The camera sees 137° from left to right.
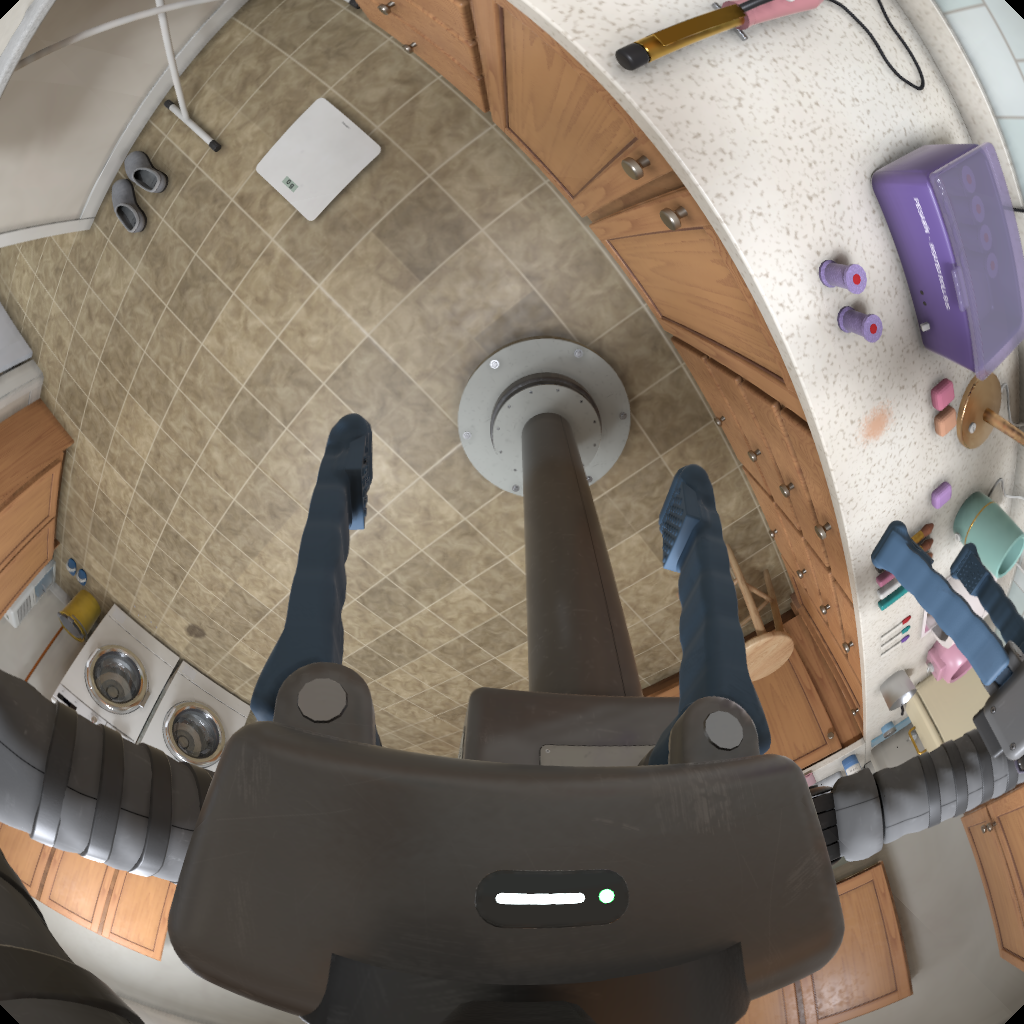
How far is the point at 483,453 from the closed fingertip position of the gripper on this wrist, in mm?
1194

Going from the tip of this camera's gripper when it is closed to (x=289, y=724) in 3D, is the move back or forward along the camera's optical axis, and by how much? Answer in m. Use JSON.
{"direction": "back", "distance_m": 0.116}

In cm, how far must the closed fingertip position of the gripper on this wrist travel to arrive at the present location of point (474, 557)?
149.6

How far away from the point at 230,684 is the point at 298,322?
97.91 inches

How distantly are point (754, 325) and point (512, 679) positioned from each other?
6.597 feet

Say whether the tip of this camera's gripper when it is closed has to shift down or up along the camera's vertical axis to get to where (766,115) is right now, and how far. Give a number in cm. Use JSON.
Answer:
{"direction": "up", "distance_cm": 37.4}

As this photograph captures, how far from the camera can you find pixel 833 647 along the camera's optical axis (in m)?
1.24

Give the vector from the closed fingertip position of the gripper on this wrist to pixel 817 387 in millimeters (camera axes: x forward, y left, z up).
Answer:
(224, -354, 129)

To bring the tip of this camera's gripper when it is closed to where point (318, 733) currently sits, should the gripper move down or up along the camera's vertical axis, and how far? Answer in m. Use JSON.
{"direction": "down", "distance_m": 0.051}

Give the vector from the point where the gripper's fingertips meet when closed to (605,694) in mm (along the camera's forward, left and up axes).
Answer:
(273, -101, -225)

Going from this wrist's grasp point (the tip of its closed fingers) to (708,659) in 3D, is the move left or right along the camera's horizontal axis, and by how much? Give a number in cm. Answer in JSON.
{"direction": "right", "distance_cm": 4.3}

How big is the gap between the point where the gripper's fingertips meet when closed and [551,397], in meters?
1.03

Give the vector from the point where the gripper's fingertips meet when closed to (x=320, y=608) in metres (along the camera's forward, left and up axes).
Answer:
(-0.090, 0.047, -0.039)

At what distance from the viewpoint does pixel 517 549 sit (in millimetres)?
1628

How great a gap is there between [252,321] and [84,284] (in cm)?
96.2

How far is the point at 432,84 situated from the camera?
29.39 inches

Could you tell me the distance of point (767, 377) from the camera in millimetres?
539

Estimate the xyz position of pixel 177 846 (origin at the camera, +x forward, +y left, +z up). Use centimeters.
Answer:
(14.1, 19.8, -19.8)

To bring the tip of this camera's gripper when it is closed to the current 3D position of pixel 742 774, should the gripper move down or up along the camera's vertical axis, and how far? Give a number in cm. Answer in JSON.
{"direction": "down", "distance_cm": 6.0}

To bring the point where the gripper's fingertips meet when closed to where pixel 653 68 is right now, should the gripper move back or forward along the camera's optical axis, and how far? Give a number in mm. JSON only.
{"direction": "forward", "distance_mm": 50}
